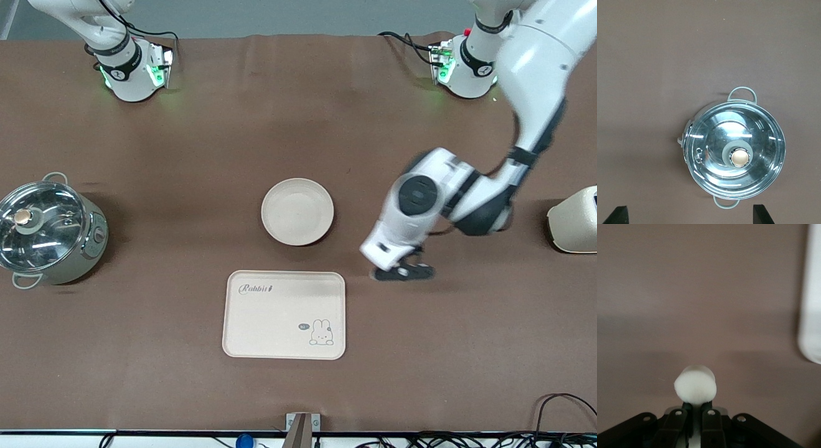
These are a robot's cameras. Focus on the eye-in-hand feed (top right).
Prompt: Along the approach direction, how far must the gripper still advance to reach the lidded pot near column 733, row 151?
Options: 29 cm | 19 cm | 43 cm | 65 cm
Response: 29 cm

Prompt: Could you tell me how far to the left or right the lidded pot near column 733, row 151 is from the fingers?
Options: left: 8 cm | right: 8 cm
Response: right: 8 cm

